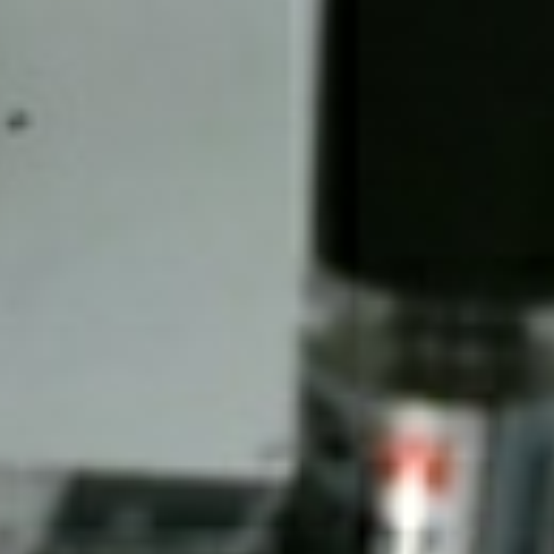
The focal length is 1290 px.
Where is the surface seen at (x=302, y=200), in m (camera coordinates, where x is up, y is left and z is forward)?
(0.012, -0.004, 0.212)

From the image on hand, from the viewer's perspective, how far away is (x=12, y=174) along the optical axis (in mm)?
212

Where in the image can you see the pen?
(455, 277)

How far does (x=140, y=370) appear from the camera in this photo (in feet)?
0.741

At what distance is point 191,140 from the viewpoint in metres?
0.209

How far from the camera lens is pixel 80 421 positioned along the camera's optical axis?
23.0 cm

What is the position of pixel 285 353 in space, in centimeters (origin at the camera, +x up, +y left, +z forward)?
(-1.3, -0.1, 22.4)

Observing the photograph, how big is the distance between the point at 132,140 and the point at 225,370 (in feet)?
0.142

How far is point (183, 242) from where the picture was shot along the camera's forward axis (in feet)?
0.709

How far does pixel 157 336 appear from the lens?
22.3 centimetres

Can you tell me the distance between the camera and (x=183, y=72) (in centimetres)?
20.5

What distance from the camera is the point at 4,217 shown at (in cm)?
21.5

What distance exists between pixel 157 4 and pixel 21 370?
0.067 metres

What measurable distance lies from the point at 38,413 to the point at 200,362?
0.099 feet

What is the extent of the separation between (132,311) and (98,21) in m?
0.048
